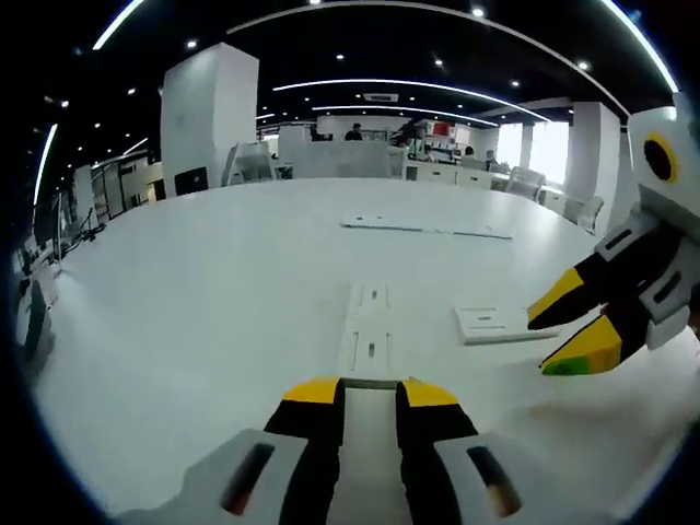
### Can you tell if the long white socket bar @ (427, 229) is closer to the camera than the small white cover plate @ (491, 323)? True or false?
false

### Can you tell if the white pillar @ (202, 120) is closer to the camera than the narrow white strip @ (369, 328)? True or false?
false

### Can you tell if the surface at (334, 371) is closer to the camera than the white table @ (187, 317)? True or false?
true

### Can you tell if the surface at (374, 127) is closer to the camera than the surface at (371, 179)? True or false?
false

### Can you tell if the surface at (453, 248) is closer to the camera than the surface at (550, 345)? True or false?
false

